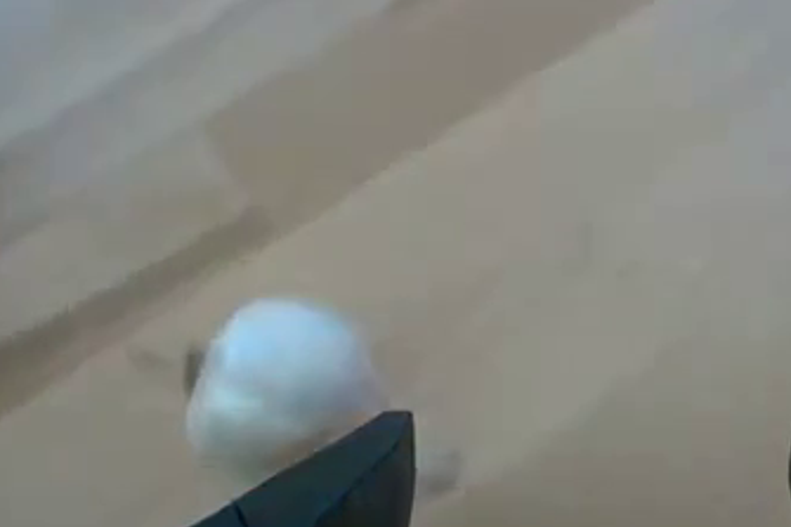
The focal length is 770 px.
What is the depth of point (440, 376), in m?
0.21
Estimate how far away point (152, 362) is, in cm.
21.9
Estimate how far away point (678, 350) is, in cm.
21.5
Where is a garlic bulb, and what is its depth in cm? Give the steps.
Position in the image: (279, 374)
Endpoints: (187, 433), (357, 331)
Size in the image = sqrt((357 - 187)^2 + (433 - 331)^2) = 198 px
Actual size ≈ 4.5 cm
Distance from the camera = focal length * actual size / size in the image = 770 * 4.5 / 198 = 17.5 cm
